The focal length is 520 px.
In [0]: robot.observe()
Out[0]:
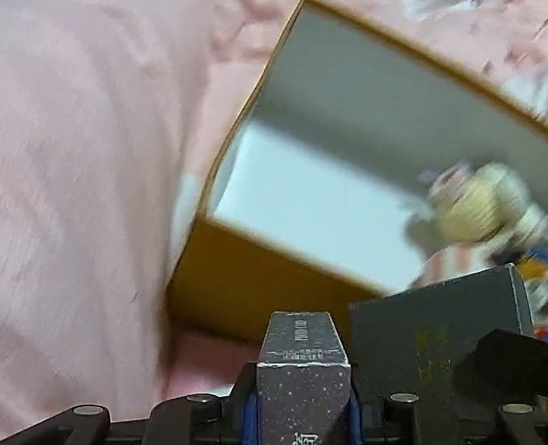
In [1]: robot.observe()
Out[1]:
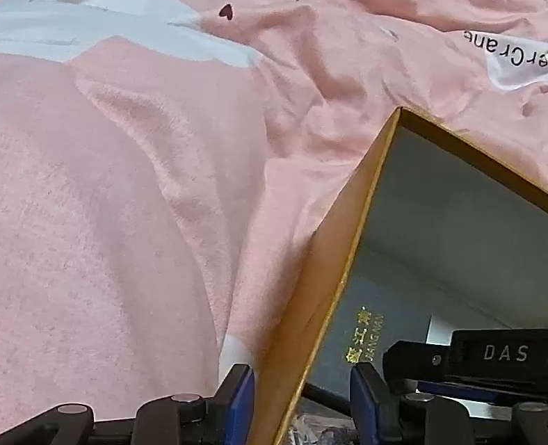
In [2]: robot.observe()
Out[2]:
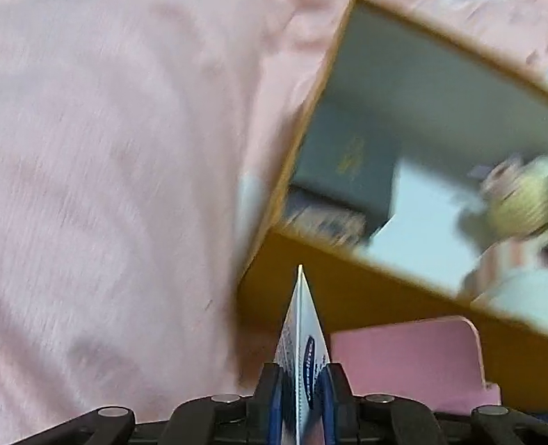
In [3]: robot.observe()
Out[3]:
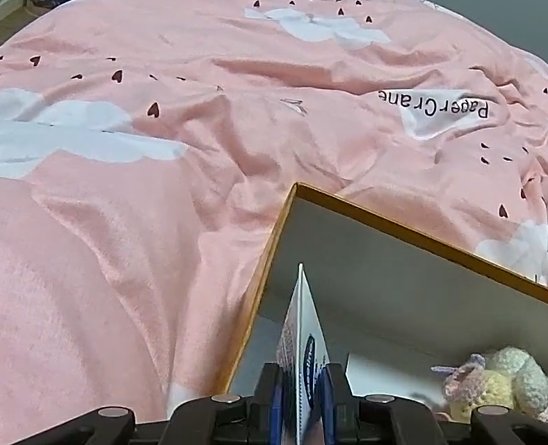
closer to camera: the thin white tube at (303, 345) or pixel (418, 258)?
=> The thin white tube at (303, 345).
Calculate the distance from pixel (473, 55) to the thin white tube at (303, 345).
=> ~75.0 centimeters.
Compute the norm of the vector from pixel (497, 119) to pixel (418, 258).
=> ~46.0 centimeters.
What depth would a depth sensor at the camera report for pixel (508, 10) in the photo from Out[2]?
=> ~57.3 centimeters.
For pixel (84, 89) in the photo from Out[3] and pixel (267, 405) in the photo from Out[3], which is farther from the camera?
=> Pixel (84, 89) in the photo from Out[3].
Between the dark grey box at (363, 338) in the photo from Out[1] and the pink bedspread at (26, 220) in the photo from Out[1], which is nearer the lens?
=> The pink bedspread.
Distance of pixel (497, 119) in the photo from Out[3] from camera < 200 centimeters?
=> Yes.
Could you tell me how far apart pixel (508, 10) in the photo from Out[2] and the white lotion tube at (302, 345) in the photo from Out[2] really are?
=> ~60.1 centimeters.
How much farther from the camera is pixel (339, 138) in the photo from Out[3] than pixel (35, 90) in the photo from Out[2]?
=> 29.1 centimeters.
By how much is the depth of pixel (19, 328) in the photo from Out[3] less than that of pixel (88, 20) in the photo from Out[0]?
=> 9.2 centimeters.
